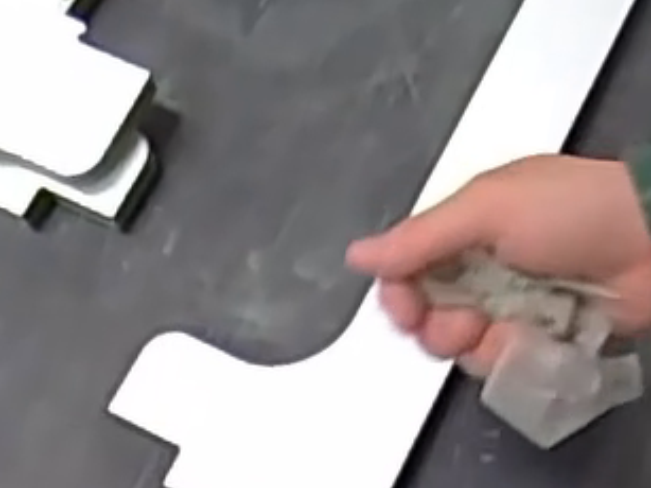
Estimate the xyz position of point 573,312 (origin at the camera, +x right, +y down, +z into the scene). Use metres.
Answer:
(0.088, 0.024, 0.459)

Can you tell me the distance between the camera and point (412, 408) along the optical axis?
57.8cm

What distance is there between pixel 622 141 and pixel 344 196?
14.3cm

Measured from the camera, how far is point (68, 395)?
62.6cm

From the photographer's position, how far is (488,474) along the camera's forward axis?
0.587 m

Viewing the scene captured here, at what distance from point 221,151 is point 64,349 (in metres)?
0.121

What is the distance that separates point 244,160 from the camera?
656 mm

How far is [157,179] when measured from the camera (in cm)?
65.5

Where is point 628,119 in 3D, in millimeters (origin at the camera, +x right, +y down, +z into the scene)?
(153, -62, 649)

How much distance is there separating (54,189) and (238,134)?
92mm

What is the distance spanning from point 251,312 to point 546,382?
8.21 inches

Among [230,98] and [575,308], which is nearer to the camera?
[575,308]

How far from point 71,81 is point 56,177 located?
0.047 meters

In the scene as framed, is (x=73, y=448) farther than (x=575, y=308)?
Yes

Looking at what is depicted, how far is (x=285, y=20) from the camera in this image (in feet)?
2.250

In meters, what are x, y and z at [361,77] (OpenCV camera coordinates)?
(0.019, -0.085, 0.670)

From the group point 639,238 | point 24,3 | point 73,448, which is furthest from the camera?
point 24,3

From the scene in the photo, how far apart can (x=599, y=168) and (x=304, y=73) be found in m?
0.253

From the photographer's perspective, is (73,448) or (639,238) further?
(73,448)

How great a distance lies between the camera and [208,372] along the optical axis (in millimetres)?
601

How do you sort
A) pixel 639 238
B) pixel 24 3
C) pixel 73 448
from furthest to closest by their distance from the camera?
pixel 24 3 → pixel 73 448 → pixel 639 238

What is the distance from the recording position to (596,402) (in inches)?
17.77

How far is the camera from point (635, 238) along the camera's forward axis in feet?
1.439
